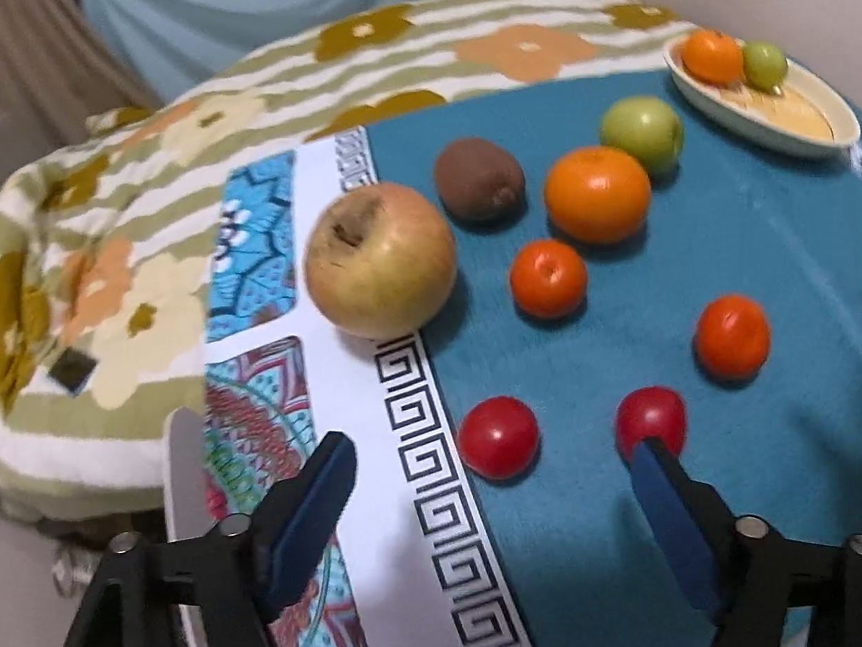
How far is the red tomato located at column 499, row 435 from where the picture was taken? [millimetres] About 158 millimetres
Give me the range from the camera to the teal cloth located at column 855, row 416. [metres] About 0.166 metres
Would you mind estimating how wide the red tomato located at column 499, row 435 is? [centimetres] About 3.2 centimetres
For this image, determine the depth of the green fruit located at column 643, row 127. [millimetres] About 226 millimetres
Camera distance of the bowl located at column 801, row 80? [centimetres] About 31.2 centimetres
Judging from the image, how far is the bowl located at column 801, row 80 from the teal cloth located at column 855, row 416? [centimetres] About 36.7 centimetres
